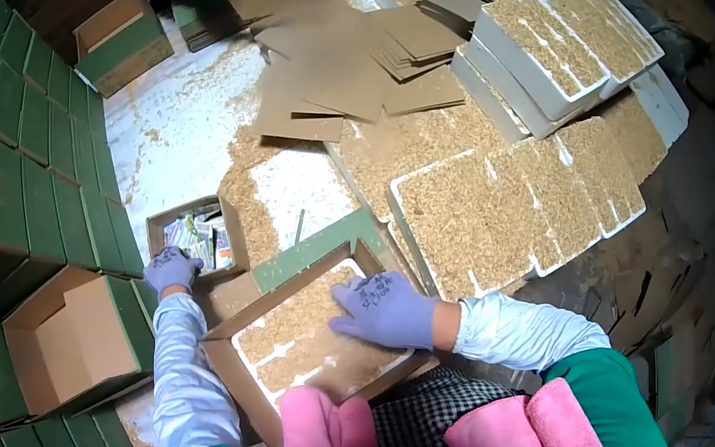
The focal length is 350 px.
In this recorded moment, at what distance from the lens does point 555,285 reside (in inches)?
60.26

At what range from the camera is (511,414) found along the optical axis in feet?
0.84

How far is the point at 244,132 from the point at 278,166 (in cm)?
12.8

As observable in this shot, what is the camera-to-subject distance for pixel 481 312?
0.35m

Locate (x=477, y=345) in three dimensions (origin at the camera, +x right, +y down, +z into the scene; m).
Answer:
(0.131, 0.128, 0.340)

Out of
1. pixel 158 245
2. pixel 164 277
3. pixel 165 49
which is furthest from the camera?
pixel 165 49

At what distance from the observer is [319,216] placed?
2.347 feet

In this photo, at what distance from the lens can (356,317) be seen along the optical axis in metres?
0.40

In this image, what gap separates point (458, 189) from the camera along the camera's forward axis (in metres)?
0.58

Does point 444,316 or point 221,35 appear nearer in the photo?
point 444,316

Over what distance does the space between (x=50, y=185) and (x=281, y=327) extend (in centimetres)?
49.3

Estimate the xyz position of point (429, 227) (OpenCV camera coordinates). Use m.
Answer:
(0.118, 0.006, 0.560)

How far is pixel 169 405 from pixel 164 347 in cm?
9.2

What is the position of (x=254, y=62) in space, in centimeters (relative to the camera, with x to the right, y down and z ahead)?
(-26.3, -43.0, 82.3)

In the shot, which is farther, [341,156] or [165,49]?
[165,49]

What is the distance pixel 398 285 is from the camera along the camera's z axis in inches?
15.50

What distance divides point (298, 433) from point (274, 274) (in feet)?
1.27

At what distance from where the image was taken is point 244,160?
74.0 centimetres

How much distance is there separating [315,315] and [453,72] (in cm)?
60.0

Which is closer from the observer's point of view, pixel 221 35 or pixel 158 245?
pixel 158 245

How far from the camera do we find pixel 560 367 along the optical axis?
29.4cm

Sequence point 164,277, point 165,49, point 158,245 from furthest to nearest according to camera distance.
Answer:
point 165,49, point 158,245, point 164,277

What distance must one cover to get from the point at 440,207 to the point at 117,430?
0.85 metres
